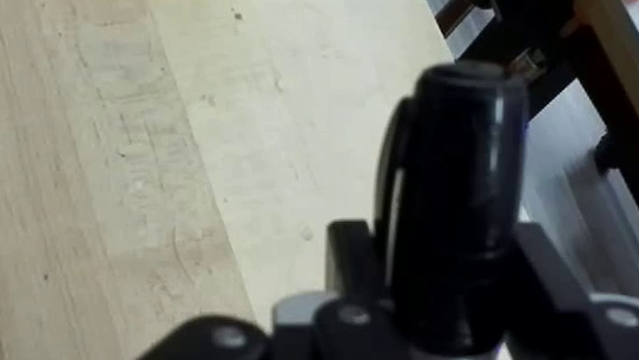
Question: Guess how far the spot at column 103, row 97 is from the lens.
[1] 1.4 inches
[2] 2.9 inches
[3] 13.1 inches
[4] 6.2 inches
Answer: 3

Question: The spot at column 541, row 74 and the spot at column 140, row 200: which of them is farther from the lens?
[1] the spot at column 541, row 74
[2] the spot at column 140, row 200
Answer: 1

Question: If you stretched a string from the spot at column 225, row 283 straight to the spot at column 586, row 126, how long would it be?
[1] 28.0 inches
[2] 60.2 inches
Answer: 2

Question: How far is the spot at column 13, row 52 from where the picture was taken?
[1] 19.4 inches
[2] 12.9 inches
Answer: 2

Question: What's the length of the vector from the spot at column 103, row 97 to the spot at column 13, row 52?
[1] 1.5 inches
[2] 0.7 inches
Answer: 1

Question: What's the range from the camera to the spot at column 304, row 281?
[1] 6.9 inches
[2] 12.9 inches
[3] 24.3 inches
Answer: 2

